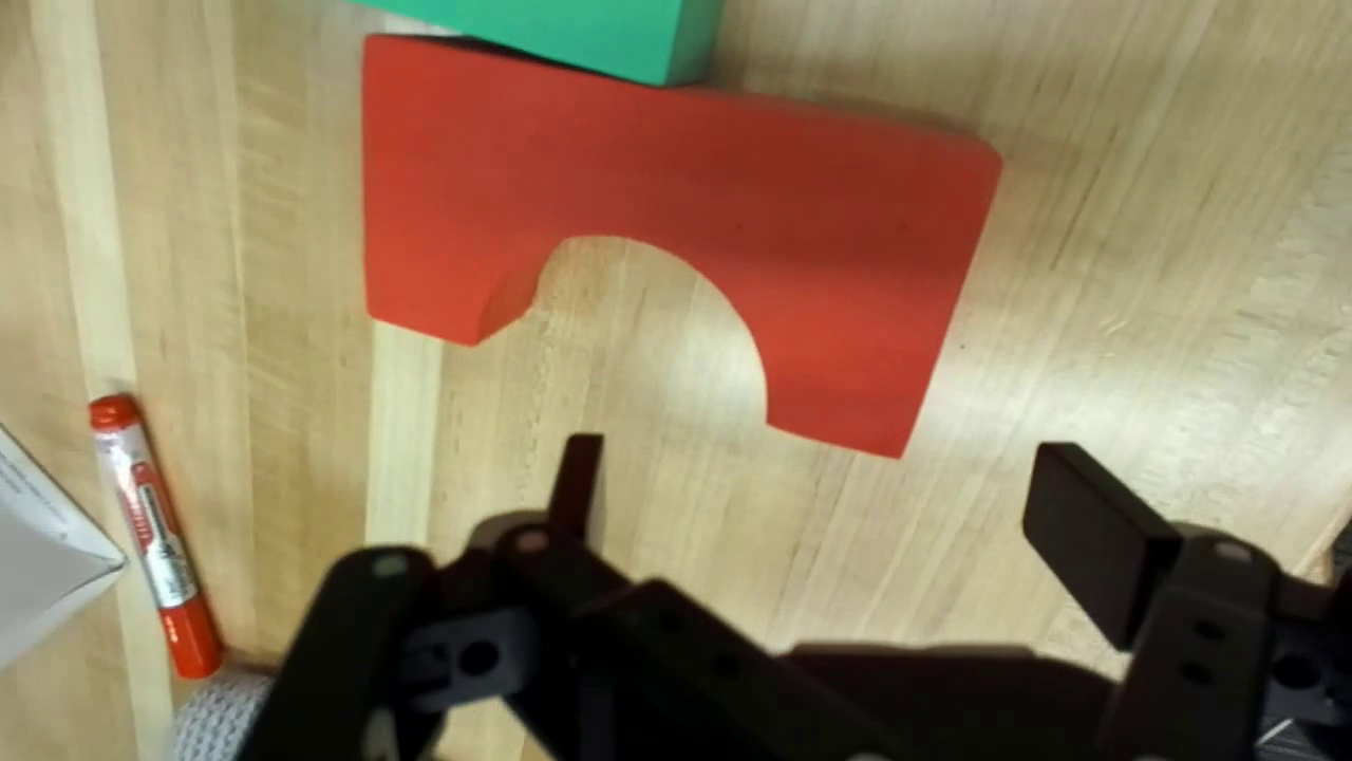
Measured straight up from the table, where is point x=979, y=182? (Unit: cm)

3.6 cm

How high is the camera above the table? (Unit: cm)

21.1 cm

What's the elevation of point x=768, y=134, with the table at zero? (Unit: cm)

3.6 cm

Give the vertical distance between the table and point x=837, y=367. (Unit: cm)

3.6 cm

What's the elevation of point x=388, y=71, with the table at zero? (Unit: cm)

3.8 cm

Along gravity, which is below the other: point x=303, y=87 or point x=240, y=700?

point x=303, y=87

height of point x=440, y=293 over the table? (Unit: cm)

3.7 cm

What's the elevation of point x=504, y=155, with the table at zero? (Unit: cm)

3.7 cm

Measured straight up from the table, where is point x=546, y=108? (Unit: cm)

3.7 cm

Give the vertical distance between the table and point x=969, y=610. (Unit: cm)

0.0 cm

